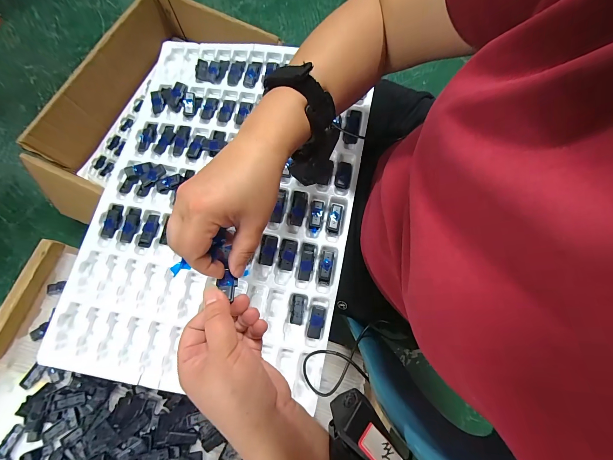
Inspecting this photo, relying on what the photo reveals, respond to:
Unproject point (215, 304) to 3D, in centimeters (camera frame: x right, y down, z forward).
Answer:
(-7.1, 5.8, 20.8)

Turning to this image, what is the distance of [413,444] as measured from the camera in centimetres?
20.9

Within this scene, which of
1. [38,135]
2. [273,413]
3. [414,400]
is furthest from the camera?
[38,135]

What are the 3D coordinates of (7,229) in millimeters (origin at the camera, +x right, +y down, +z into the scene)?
(-916, -2, 816)

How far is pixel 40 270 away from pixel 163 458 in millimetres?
336

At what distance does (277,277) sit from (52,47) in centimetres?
126.3

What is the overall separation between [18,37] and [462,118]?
1.483 m

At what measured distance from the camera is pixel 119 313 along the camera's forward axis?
35.0 centimetres

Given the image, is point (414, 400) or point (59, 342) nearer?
point (414, 400)

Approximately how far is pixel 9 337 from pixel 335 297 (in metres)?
0.494

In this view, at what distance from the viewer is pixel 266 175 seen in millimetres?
209

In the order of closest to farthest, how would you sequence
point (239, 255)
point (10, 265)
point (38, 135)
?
point (239, 255) < point (38, 135) < point (10, 265)

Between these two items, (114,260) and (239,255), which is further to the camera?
(114,260)

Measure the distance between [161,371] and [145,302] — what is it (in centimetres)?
9.0

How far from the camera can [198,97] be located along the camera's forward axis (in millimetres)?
426

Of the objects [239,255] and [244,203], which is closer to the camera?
[244,203]

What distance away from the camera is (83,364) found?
0.332m

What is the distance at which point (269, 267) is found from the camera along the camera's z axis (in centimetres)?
36.4

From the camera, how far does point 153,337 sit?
1.137 ft

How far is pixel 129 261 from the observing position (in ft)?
1.178

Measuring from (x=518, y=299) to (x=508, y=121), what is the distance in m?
0.105

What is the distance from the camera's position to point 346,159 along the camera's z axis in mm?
395

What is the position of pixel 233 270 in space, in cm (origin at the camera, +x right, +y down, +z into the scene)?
(-6.2, 3.5, 22.6)
